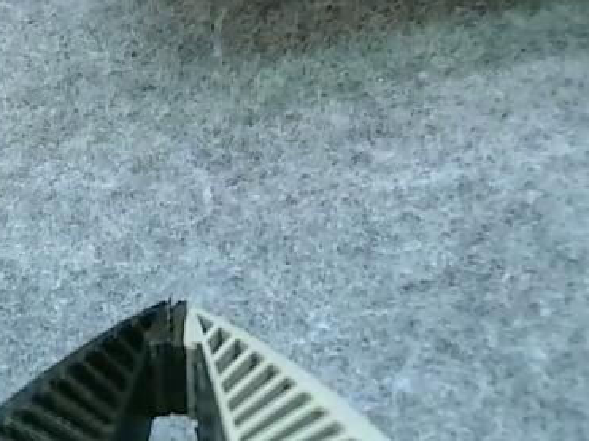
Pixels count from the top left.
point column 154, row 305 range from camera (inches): 4.9
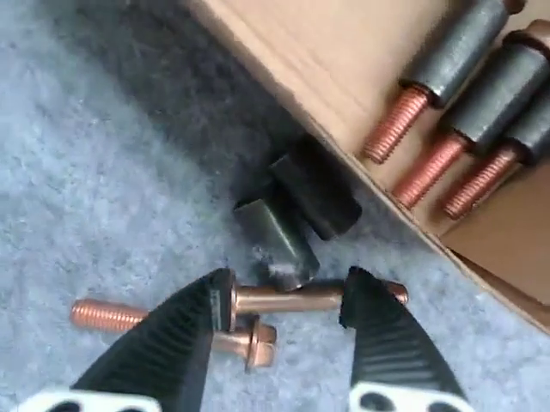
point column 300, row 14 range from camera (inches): 5.4
